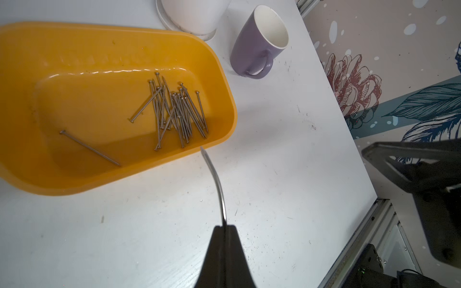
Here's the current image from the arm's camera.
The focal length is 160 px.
Let's figure out how wide the rounded purple mug seen at (x=261, y=41) is. I need it in centimetres. Number only.

8.0

Give me the range from the camera to the rounded purple mug seen at (x=261, y=41). I need it in centimetres. Number only.

27.4

